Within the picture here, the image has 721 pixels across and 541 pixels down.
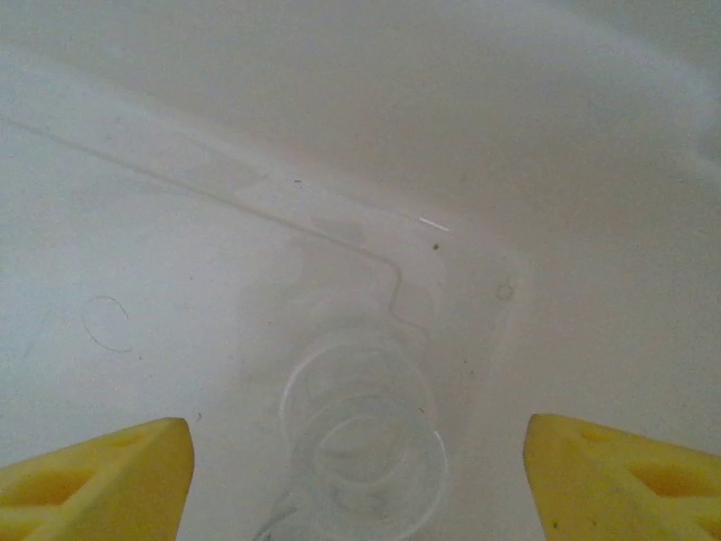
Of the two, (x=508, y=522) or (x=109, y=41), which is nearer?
(x=109, y=41)

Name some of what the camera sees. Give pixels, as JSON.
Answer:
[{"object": "beaker", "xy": [366, 471]}]

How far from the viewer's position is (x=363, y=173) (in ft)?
0.560

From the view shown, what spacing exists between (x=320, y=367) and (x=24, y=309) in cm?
11.3

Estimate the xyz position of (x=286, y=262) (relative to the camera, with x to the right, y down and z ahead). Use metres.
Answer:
(-0.026, -0.004, 0.171)

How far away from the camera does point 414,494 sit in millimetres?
181

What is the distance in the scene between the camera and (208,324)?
0.170m

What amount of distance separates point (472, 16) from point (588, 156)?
72 mm

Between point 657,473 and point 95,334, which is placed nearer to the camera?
point 657,473

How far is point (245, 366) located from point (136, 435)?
0.092 metres

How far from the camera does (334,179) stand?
0.170 meters

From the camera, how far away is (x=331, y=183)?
0.170 m

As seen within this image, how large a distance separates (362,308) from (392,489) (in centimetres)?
7.6

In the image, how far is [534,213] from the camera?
17.6 centimetres

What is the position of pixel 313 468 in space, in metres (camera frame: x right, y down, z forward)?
(-0.016, 0.079, 0.177)

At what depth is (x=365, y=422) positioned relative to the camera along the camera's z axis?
0.581ft

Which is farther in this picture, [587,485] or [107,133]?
[107,133]

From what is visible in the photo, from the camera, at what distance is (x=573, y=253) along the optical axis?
0.586 ft
